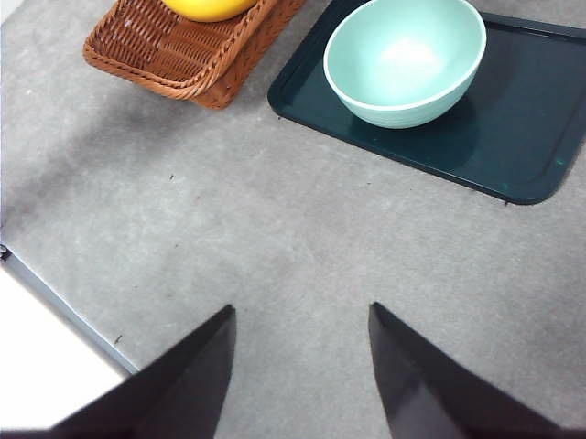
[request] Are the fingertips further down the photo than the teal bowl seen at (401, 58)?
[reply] yes
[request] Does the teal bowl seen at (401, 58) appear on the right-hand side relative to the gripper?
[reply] yes
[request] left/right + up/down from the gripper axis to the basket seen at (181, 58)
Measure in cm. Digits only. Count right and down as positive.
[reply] [-13.4, -7.1]
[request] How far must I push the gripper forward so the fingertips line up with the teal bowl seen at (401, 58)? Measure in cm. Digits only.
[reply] 29.0
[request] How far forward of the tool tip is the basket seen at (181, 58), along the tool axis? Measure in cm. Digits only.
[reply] 39.9
